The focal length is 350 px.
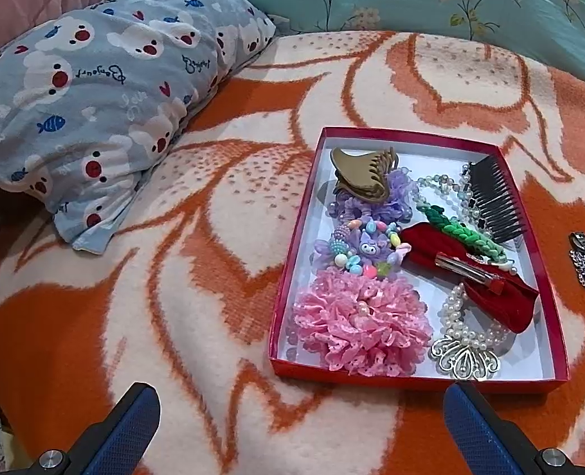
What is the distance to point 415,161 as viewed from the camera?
377 millimetres

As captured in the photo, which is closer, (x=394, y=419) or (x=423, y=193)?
(x=394, y=419)

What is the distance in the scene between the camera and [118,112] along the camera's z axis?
0.345 meters

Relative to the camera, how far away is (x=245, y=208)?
13.60 inches

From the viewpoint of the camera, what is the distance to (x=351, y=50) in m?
0.540

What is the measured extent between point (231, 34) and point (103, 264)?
405 mm

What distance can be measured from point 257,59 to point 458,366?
0.593m

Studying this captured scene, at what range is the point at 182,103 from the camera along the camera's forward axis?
0.427 meters

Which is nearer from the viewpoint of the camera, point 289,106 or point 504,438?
point 504,438

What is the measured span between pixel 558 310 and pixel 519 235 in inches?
3.14

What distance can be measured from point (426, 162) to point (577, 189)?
23.1 cm

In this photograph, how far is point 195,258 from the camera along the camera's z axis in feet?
1.003

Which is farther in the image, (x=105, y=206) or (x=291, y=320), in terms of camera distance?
(x=105, y=206)

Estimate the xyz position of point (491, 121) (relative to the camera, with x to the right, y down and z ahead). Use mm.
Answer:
(285, -180, 429)

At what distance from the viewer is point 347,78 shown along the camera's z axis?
19.94 inches

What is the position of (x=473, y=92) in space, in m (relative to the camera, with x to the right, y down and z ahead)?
(0.282, -0.242, 0.467)

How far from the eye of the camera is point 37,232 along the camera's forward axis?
0.370 metres

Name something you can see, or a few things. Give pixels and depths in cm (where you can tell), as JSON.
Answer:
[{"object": "colourful bead bracelet", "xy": [364, 247]}, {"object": "red-rimmed tray", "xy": [530, 356], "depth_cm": 20.9}, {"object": "black comb", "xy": [493, 202], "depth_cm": 30.1}, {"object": "pink scrunchie", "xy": [361, 325], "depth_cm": 20.1}, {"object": "silver pendant", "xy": [465, 356], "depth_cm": 21.2}, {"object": "blue bear-print pillow", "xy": [99, 98], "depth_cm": 32.5}]
